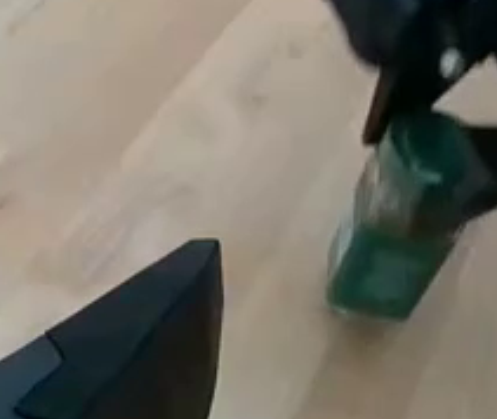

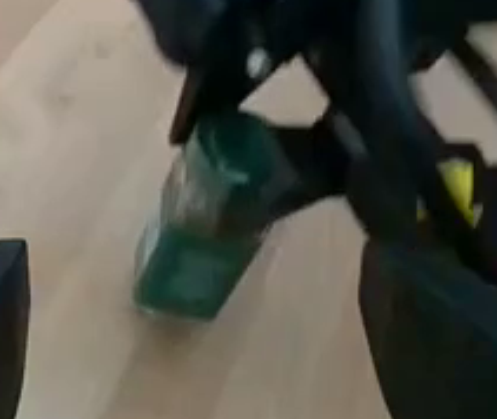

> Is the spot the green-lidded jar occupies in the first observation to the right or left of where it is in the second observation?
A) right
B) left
A
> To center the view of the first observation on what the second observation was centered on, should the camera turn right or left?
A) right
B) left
A
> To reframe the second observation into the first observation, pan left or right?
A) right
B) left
B
